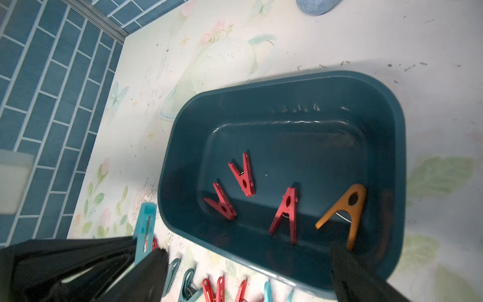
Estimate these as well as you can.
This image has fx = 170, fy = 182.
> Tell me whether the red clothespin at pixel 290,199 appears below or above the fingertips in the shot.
above
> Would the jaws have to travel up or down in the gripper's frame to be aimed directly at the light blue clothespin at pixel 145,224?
down
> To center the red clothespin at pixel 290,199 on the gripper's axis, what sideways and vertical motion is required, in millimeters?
right 52 millimeters, down 39 millimeters
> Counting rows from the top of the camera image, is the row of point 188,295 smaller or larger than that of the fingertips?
larger
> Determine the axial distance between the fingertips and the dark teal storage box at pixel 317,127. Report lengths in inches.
5.4 inches
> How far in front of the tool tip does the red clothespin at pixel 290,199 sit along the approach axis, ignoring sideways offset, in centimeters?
8.9 centimeters
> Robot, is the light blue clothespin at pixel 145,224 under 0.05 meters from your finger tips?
no
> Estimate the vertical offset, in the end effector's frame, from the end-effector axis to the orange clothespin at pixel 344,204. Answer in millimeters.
down 25 millimeters
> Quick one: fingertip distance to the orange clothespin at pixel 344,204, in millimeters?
121 millimeters
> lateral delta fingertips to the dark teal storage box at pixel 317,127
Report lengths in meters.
right 0.088 meters
